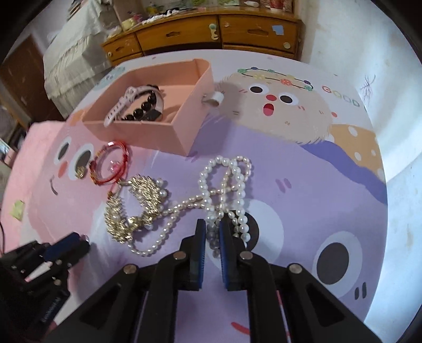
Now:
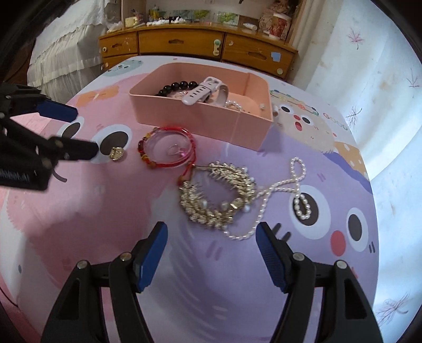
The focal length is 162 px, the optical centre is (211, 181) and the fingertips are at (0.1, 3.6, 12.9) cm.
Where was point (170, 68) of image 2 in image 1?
[127, 78]
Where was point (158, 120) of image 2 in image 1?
[109, 137]
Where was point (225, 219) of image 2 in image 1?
[126, 235]
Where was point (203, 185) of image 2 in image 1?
[125, 199]
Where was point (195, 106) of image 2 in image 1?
[113, 126]
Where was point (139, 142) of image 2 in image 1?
[91, 162]
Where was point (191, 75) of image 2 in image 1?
[150, 78]
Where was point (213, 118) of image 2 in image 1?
[130, 132]
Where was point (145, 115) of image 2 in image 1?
[100, 134]
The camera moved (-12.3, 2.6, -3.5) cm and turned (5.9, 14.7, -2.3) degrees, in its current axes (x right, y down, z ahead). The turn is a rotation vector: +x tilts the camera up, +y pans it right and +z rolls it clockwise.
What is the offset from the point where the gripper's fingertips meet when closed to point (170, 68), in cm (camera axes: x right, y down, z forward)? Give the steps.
Same point in image 1: (127, 78)
Lens distortion: too large to triangulate
Estimated depth ~ 22.1 cm
Right of the camera ~ -7.0 cm
Down from the camera ~ -19.3 cm
Offset = (right, down, depth) - fingertips = (-7.0, -19.3, 22.1) - (0.1, 3.6, 12.9) = (-7.1, -22.9, 9.2) cm
Between the fingers? no
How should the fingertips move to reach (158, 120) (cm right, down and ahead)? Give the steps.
Same point in image 1: (109, 137)
Lens distortion: too large to triangulate
Estimated depth ~ 18.4 cm
Right of the camera ~ -6.6 cm
Down from the camera ~ -7.6 cm
Offset = (right, down, depth) - fingertips = (-6.6, -7.6, 18.4) - (0.1, 3.6, 12.9) = (-6.7, -11.2, 5.5) cm
Between the fingers? no
